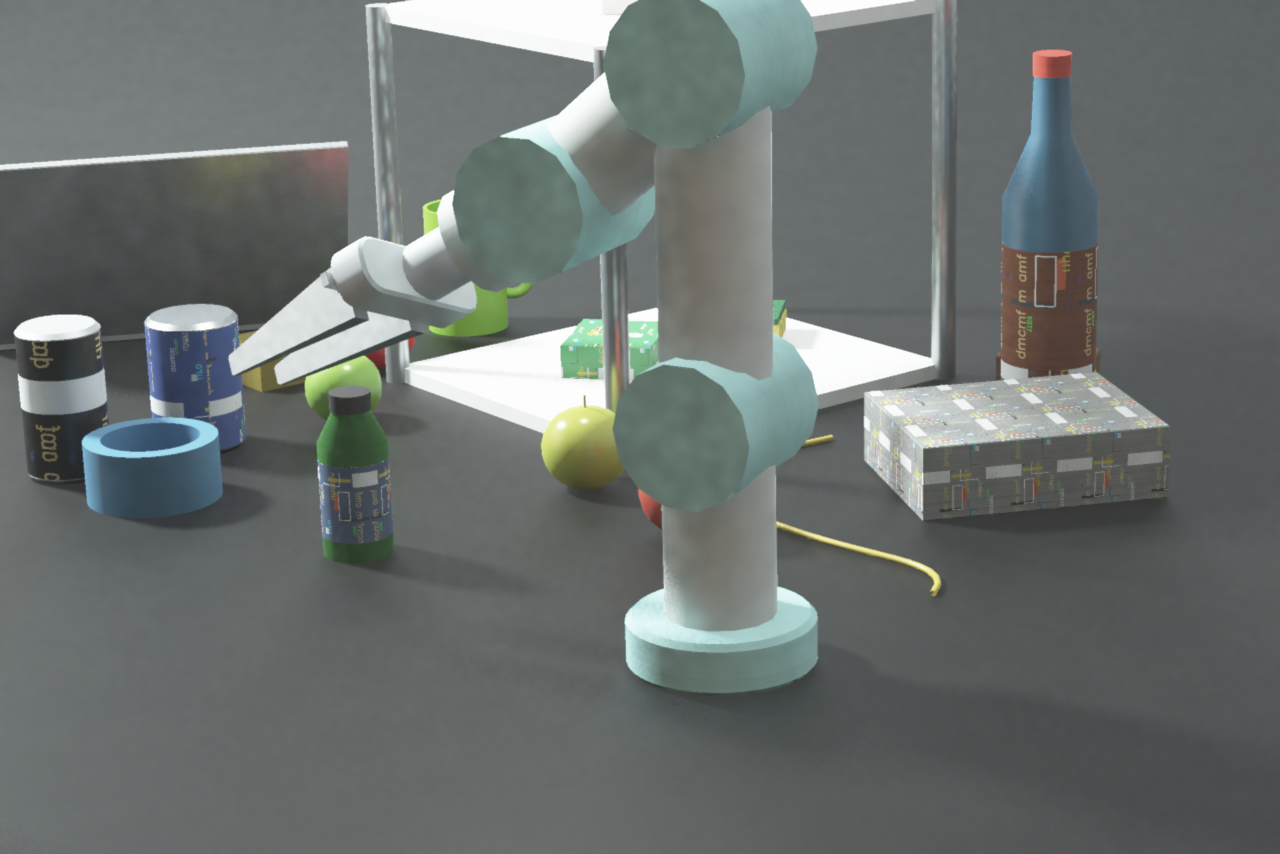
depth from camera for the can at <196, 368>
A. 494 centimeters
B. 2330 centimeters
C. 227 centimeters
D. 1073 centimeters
C

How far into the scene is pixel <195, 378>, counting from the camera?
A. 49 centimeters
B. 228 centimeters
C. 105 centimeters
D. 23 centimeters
B

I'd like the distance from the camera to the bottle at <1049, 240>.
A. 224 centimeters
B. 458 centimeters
A

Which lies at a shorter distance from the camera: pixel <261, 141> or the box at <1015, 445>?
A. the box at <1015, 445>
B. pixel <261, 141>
A

